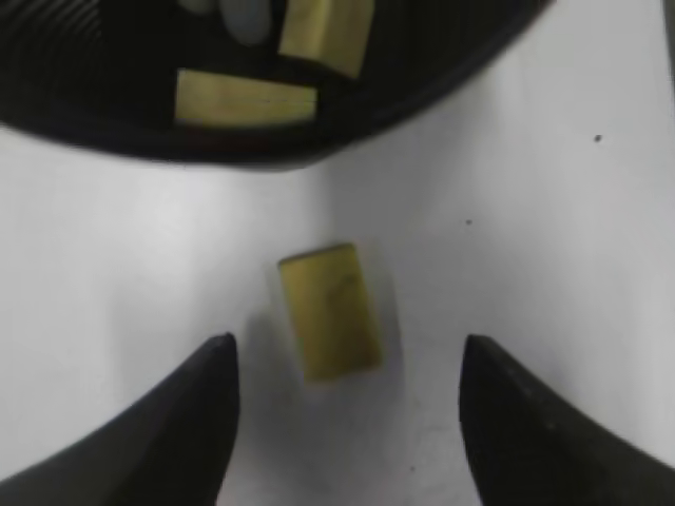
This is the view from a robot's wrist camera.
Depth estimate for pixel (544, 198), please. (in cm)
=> About 15.2 centimeters.
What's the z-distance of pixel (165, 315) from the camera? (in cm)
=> About 14.5 centimeters.
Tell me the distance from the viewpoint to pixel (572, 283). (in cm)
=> About 15.4 centimeters.
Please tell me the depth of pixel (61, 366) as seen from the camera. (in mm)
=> About 144 millimeters.
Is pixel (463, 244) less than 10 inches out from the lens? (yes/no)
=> Yes.
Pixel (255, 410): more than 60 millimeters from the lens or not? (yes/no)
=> Yes.
